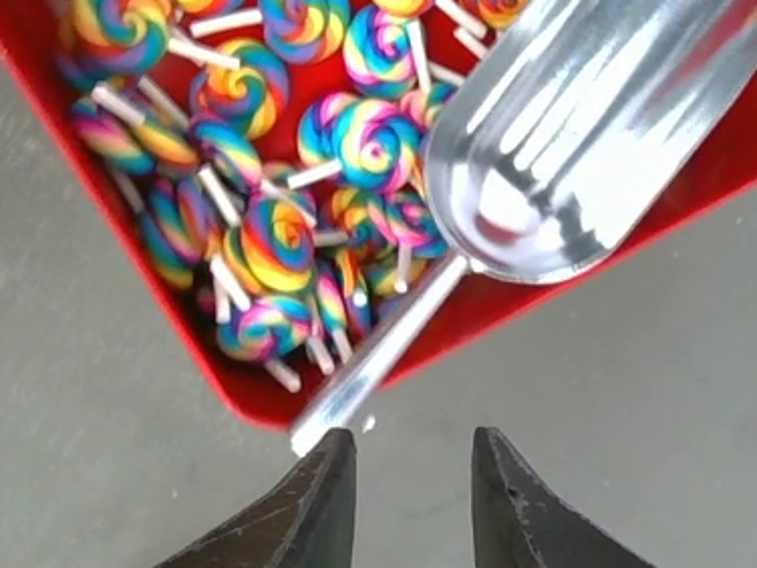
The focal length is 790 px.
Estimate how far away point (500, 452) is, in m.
0.128
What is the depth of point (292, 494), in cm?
10.7
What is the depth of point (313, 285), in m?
0.220
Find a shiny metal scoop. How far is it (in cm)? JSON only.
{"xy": [643, 37], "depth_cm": 20.1}
